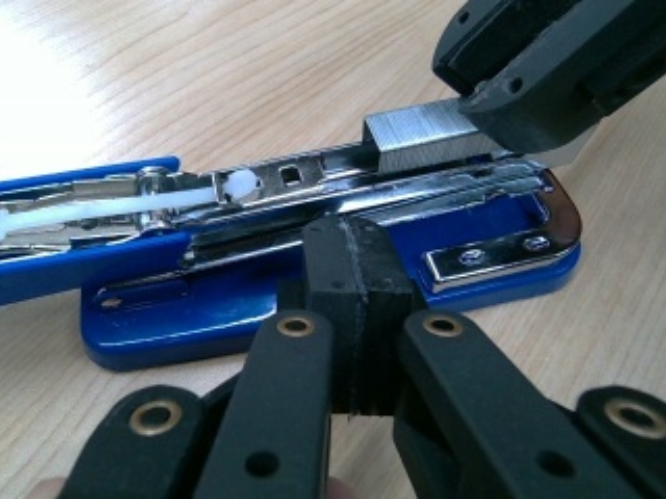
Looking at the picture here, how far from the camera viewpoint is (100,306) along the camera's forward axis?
0.102 meters

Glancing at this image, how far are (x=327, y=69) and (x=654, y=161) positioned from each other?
0.391ft

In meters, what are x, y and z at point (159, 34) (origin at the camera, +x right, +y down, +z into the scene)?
(-0.075, -0.093, 0.189)

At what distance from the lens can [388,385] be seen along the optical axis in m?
0.071

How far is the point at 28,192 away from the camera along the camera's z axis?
0.095 metres

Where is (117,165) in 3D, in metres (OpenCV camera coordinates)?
(-0.050, -0.020, 0.101)

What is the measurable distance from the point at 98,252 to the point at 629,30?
0.337ft

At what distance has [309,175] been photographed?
0.105 metres

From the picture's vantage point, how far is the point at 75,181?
0.097m

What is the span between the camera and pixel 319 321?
0.060m

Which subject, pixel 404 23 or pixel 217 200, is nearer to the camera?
pixel 217 200

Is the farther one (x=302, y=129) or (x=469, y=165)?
(x=302, y=129)

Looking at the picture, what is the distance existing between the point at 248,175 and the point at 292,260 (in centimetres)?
2.4

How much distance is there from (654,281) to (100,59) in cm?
20.9

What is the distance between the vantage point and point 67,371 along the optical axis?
0.106 m

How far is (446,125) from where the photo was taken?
0.343ft

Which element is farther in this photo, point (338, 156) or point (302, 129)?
point (302, 129)

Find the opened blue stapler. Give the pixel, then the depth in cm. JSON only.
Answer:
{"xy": [167, 312], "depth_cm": 10.6}
